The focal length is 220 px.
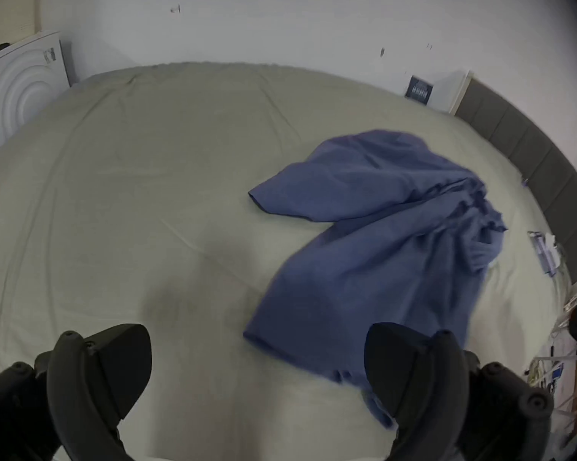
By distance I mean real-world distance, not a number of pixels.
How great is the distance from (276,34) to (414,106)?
64.0 centimetres

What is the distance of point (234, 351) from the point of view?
134 millimetres

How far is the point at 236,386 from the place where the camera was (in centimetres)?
12.0

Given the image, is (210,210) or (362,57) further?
(362,57)

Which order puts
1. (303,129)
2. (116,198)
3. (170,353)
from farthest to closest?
(303,129) → (116,198) → (170,353)

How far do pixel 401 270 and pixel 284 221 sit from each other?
0.122m

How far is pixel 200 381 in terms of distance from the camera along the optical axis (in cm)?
11.6

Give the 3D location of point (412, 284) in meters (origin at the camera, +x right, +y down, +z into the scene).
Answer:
(0.118, 0.051, 0.181)

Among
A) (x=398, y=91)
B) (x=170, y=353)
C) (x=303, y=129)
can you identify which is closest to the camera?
(x=170, y=353)

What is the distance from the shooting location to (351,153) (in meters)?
0.260

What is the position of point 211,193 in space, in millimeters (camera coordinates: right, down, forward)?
(-78, -38, 208)

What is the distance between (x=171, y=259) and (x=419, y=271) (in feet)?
0.756

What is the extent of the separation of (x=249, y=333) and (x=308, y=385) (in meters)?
0.058

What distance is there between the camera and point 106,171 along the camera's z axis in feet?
0.659

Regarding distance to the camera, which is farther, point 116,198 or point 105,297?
point 116,198

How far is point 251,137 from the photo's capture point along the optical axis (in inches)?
10.90

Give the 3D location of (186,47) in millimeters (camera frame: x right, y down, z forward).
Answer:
(-423, -819, 650)

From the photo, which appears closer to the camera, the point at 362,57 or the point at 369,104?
the point at 369,104

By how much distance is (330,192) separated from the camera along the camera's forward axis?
21.2 cm

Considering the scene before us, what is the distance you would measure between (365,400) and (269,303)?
0.111 m

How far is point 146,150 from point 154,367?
25.7 cm

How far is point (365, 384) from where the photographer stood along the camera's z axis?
12.9 cm

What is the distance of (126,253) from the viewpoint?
154 mm
